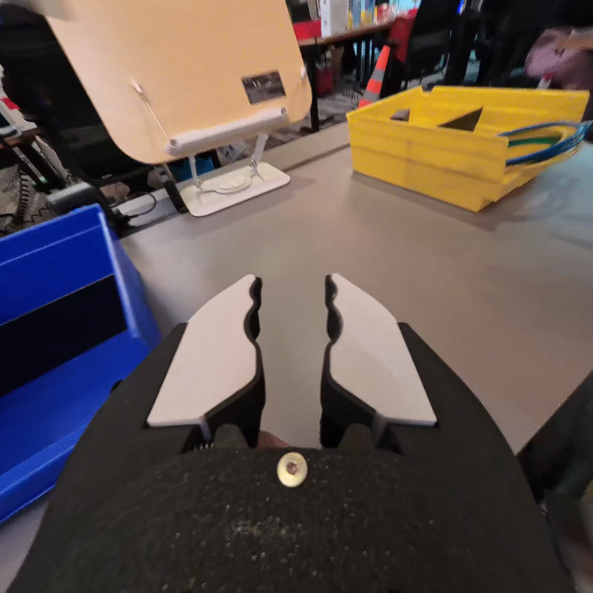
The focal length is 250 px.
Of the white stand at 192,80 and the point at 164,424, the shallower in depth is the point at 164,424.
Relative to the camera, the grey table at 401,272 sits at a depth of 312 mm.
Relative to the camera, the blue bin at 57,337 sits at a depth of 266 mm.
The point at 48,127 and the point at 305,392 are 1924 mm apart.
